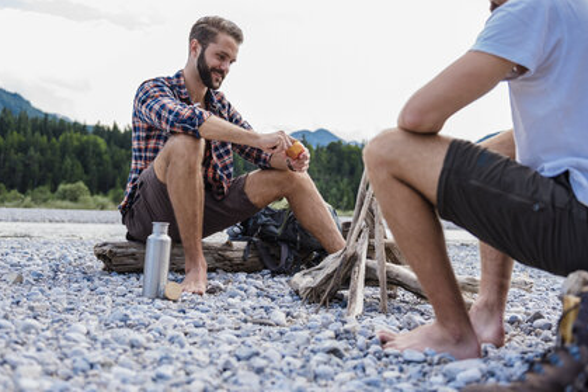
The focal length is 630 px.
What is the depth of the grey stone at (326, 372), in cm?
237.3
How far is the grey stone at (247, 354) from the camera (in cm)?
260.2
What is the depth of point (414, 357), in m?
2.521
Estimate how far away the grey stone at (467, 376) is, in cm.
223.4
